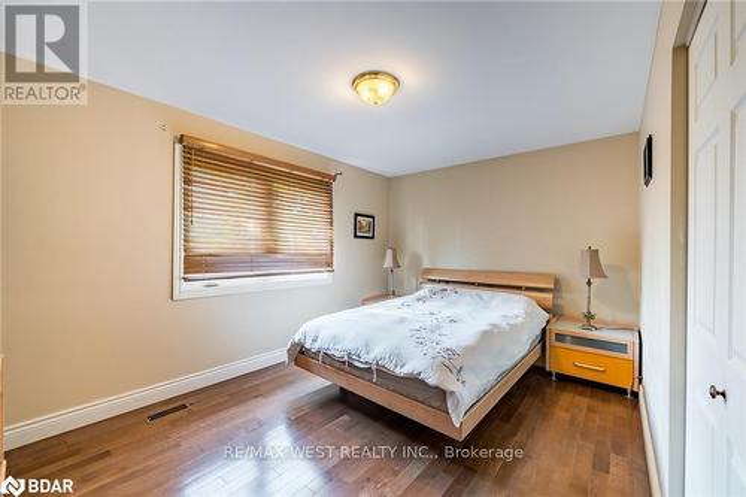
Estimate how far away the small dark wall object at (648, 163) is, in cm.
186.5
